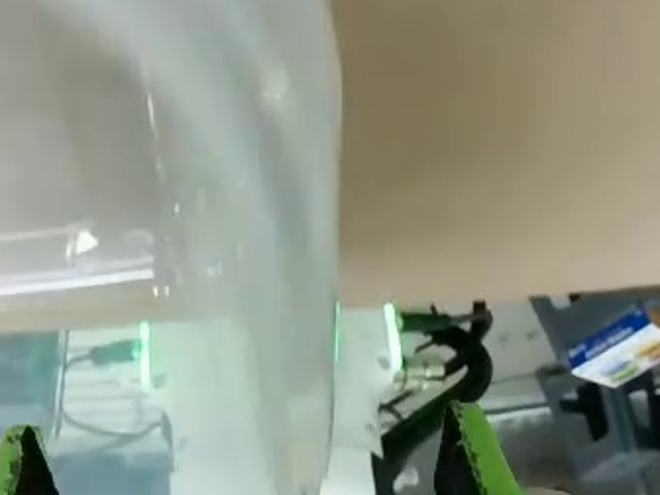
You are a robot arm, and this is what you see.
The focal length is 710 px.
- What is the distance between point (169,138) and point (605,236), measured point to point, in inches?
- 5.9 inches.
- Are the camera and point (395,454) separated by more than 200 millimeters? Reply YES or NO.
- YES.
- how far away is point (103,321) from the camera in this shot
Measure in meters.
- 0.230 meters.
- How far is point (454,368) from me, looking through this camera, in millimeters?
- 488 millimeters.
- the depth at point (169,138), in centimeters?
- 16.9 centimeters.
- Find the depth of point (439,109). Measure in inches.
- 6.9 inches.
